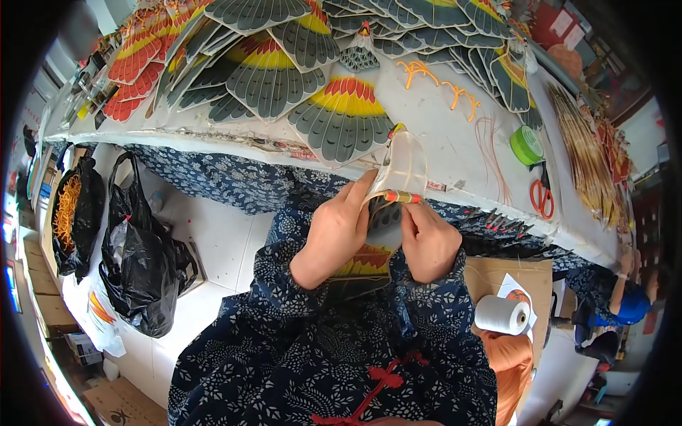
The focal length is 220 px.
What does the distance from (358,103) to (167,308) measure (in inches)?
37.88

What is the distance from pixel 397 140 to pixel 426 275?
0.564ft

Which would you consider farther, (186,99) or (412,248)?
(186,99)

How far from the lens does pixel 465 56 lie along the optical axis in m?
0.44

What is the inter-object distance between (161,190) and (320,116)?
1.52 m

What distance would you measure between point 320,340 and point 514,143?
2.138 ft

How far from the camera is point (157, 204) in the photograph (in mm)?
1122

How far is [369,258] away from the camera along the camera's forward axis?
1.336 ft

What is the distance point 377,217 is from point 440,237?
0.13 meters

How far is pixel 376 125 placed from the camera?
1.288ft

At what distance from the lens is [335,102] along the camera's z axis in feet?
1.28

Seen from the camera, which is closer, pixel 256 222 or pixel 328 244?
pixel 328 244

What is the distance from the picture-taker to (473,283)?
23.22 inches

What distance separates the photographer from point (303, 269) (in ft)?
0.91

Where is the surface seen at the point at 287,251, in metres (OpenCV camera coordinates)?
(-0.088, 0.054, 0.343)

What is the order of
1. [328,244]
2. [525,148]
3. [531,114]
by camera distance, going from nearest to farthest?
[328,244]
[525,148]
[531,114]

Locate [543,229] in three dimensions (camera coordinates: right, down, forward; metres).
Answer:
(0.584, 0.033, 0.433)

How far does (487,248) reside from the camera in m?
0.81

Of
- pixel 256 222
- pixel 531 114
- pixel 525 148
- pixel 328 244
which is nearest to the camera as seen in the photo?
pixel 328 244

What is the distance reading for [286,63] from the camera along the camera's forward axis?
1.198 feet

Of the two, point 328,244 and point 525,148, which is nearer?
point 328,244

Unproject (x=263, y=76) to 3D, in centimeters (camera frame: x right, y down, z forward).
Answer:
(-16.2, -29.3, 36.3)

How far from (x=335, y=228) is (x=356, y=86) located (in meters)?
0.32
